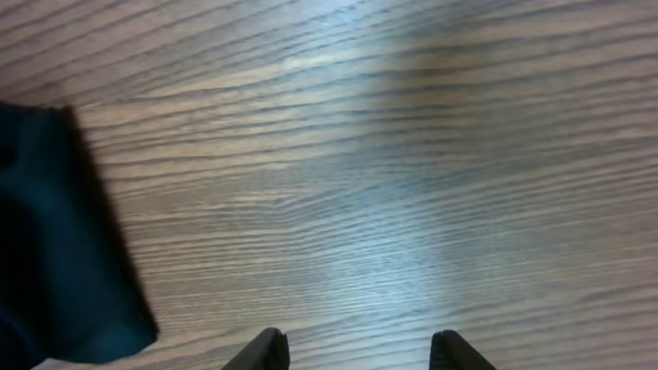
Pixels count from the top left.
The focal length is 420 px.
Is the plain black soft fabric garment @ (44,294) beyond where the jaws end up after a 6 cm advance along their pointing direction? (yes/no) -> yes
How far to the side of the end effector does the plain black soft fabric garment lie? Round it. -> left by 20 cm
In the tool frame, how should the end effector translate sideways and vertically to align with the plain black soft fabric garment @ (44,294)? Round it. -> left by 20 cm, down by 9 cm
